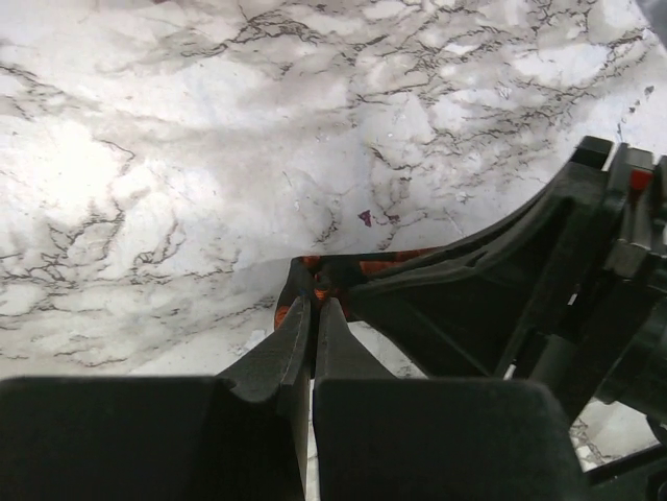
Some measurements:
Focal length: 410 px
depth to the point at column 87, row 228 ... 7.2 inches
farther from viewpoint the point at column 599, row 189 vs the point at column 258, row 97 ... the point at column 258, row 97
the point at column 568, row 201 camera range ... 4.3 inches
